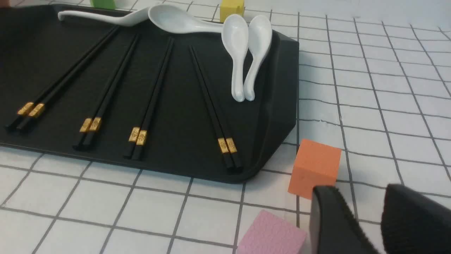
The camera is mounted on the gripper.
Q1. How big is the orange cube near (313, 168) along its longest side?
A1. I'd put the orange cube near (313, 168) at 4.9cm.

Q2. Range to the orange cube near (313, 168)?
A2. The depth is 26.3cm.

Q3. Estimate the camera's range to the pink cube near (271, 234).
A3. Around 23.5cm.

